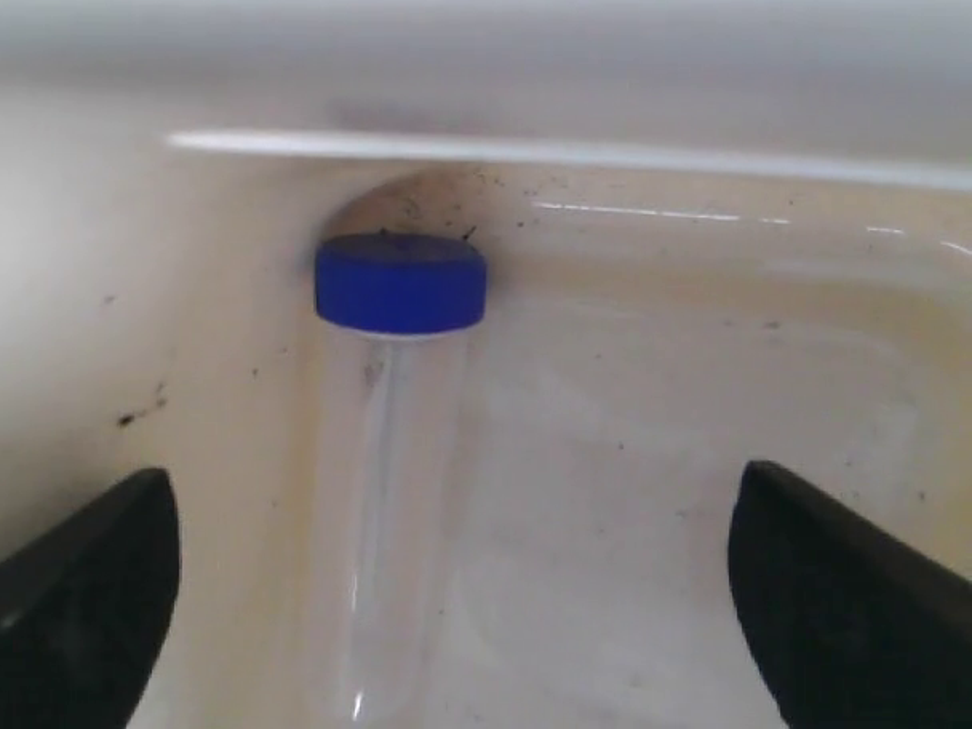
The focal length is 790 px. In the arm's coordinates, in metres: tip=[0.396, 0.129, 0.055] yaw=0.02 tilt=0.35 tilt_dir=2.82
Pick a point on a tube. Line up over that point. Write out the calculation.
Tube: pixel (389, 491)
Spot straight below the gripper: (525, 417)
Offset right in the image ≈ -0.030 m
Offset up in the image ≈ -0.021 m
Image right, in the arm's axes = (cos(yaw), sin(yaw)) = (cos(0.02), sin(0.02)) = (1.000, 0.020)
Image up, in the arm's axes = (-sin(yaw), cos(yaw)) = (-0.020, 1.000)
Move = offset right × image right + offset up × image up = -0.030 × (1.000, 0.020) + (-0.021) × (-0.020, 1.000) = (-0.030, -0.022) m
Target = tip + move = (0.396, 0.129) + (-0.030, -0.022) = (0.366, 0.107) m
Distance to move = √((-0.030)² + (-0.022)²) = 0.037 m
Lined up before moving (within 0.02 m)? 0.037 ≥ 0.02, so no
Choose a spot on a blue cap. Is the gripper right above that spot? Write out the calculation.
Blue cap: pixel (398, 282)
Spot straight below the gripper: (525, 417)
Offset right in the image ≈ -0.019 m
Offset up in the image ≈ 0.031 m
Image right, in the arm's axes = (cos(yaw), sin(yaw)) = (cos(0.02), sin(0.02)) = (1.000, 0.020)
Image up, in the arm's axes = (-sin(yaw), cos(yaw)) = (-0.020, 1.000)
Move = offset right × image right + offset up × image up = -0.019 × (1.000, 0.020) + 0.031 × (-0.020, 1.000) = (-0.020, 0.031) m
Target = tip + move = (0.396, 0.129) + (-0.020, 0.031) = (0.376, 0.160) m
Distance to move = √((-0.020)² + 0.031²) = 0.037 m
Lined up (within 0.02 m)? 0.037 ≥ 0.02, so no
